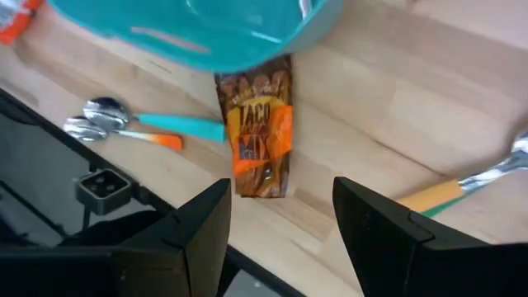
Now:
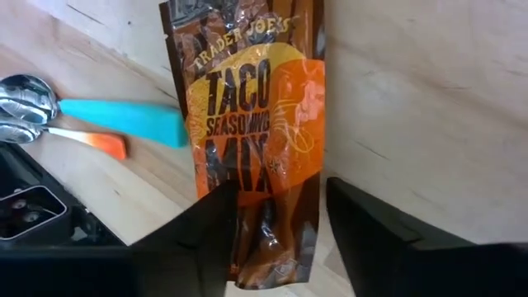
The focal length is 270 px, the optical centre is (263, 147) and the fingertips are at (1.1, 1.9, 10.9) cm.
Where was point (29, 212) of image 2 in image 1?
[108, 184]
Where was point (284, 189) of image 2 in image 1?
[275, 157]
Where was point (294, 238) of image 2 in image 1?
[279, 176]
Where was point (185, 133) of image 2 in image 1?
[226, 134]
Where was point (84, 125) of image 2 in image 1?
[152, 130]
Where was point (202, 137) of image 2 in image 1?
[237, 135]
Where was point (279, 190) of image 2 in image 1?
[273, 158]
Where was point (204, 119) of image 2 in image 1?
[237, 127]
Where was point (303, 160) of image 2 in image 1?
[283, 145]
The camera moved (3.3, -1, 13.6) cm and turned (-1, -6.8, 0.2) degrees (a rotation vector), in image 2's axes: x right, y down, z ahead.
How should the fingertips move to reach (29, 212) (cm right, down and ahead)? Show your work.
Match in image 1: (108, 184)
Lens distortion: small
With the camera's turn undone = (108, 184) rotated by (1, 6.8, -0.2) degrees = (148, 178)
Parallax in x = 148 − 29 = 119 px
Pixels from centre = 148 − 263 = -115 px
Depth = (focal length × move right − pixels from centre × move ahead) / parallax = (270 × 3.3 − (-115) × 13.6) / 119 = (891 − (-1564)) / 119 = 2455 / 119 = 20.6 cm
Right of the camera ≈ -18.1 cm
Down from the camera ≈ 5.0 cm
Offset = (right, down, depth) − fingertips = (-18.1, 5.0, 20.6) − (1.1, 1.9, 10.9) = (-19.2, 3.1, 9.7) cm
Would closing now pinch that exact spot? no
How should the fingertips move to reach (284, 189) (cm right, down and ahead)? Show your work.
Match in image 1: (275, 157)
Lens distortion: small
With the camera's turn undone = (275, 157) rotated by (1, 6.8, -0.2) degrees = (307, 152)
Parallax in y = 152 − 189 = -37 px
Pixels from centre = 152 − 147 = 5 px
Depth = (focal length × move down − pixels from centre × move ahead) / parallax = (270 × (-1) − 5 × 13.6) / (-37) = (-270 − 68) / (-37) = -338 / (-37) = 9.1 cm
Right of the camera = (x − centre x) × depth / focal length = (284 − 263) × 9.1 / 270 = 0.7 cm
Down from the camera = (y − centre y) × depth / focal length = (189 − 147) × 9.1 / 270 = 1.4 cm
Offset = (right, down, depth) − fingertips = (0.7, 1.4, 9.1) − (1.1, 1.9, 10.9) = (-0.4, -0.5, -1.8) cm
Would closing now pinch that exact spot? maybe
